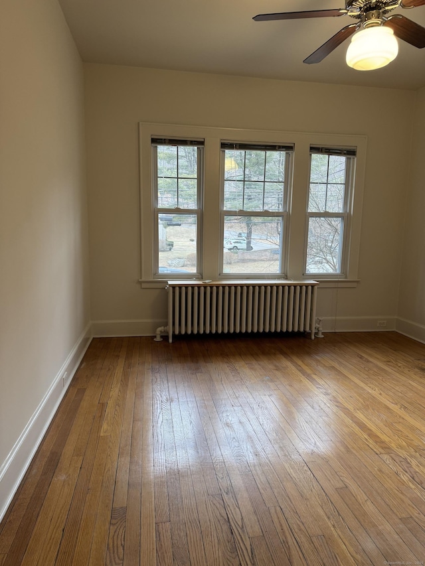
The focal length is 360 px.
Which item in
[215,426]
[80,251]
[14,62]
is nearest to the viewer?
[14,62]

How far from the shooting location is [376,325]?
473cm

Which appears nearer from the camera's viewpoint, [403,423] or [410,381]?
[403,423]

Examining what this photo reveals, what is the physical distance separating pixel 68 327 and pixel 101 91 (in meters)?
2.54

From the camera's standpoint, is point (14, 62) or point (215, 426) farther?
point (215, 426)

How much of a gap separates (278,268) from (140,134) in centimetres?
224

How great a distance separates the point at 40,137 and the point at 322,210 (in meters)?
3.32

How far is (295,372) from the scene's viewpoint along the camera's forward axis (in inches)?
129

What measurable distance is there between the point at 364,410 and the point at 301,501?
1129 millimetres

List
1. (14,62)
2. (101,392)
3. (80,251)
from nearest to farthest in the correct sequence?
(14,62), (101,392), (80,251)

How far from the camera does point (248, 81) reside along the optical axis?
4039 mm

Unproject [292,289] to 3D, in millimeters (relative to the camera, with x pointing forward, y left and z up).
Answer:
(4184, -935, -78)

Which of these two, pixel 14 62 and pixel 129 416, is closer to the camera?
pixel 14 62

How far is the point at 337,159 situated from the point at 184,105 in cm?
195

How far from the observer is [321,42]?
10.5 feet

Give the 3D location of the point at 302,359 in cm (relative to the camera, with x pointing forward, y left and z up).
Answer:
(362, -91, -78)

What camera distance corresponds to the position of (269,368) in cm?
337

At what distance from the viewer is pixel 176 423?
2.38 m

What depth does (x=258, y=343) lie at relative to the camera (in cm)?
412

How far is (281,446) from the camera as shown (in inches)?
84.4

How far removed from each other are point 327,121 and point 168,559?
443 centimetres

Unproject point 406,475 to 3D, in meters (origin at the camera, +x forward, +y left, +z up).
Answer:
(1.92, -1.04, -1.03)

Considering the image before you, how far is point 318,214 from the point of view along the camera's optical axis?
14.7 ft
